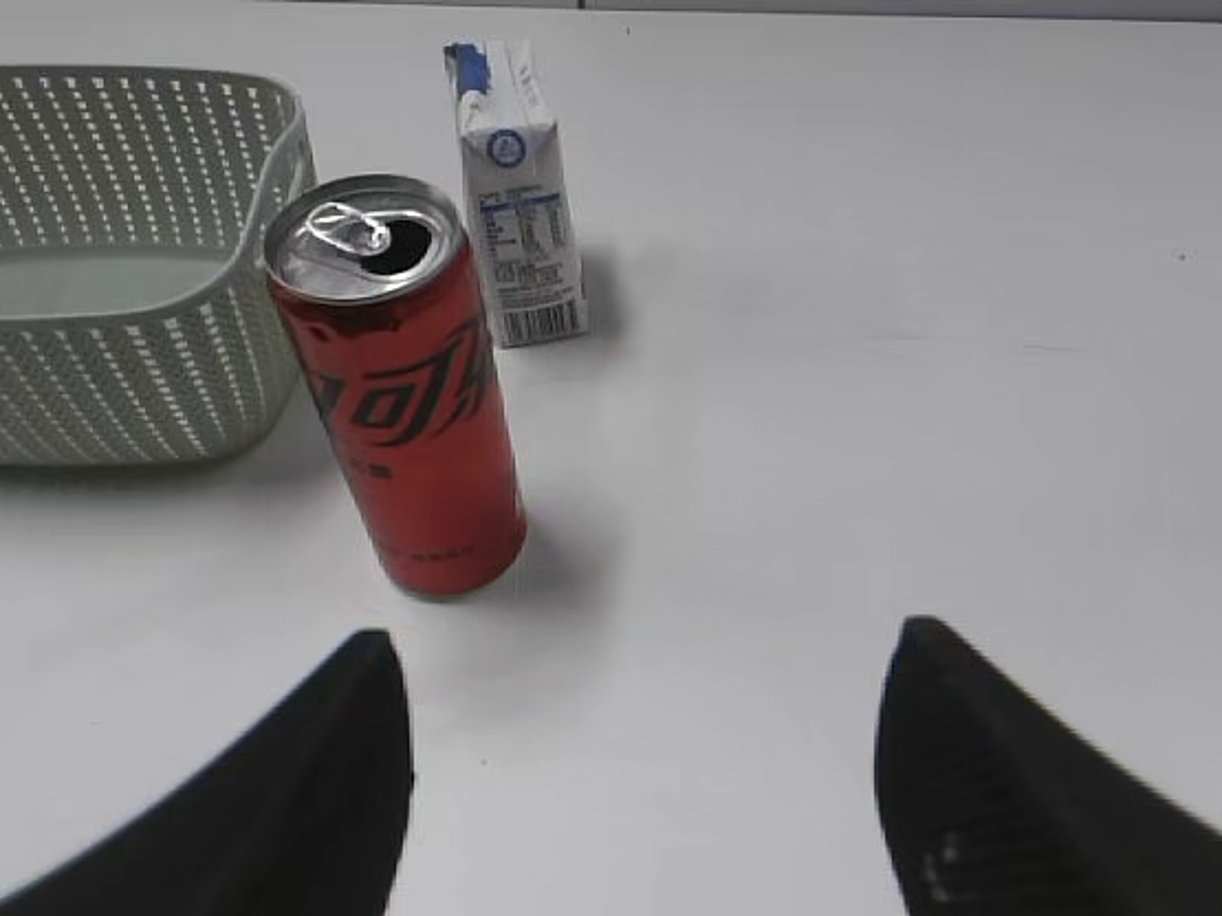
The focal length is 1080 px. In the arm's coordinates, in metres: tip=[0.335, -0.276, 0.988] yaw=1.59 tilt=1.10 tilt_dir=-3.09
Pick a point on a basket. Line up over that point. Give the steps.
Basket: pixel (117, 340)
Spot straight below the gripper: below the picture
Gap right in the picture: about -0.177 m
Gap up in the picture: about 0.206 m
Picture right, in the arm's axes = (cos(yaw), sin(yaw)) = (cos(1.59), sin(1.59)) = (-0.019, 1.000)
Picture up, in the arm's axes = (-sin(yaw), cos(yaw)) = (-1.000, -0.019)
Move = gap right * picture right + gap up * picture up = -0.177 * (-0.019, 1.000) + 0.206 * (-1.000, -0.019) = (-0.203, -0.181) m
Target = tip + move = (0.335, -0.276) + (-0.203, -0.181) = (0.132, -0.457) m
Distance to move = sqrt((-0.203)^2 + (-0.181)^2) = 0.272 m
Already lined up (within 0.02 m)? 0.272 >= 0.02, so no
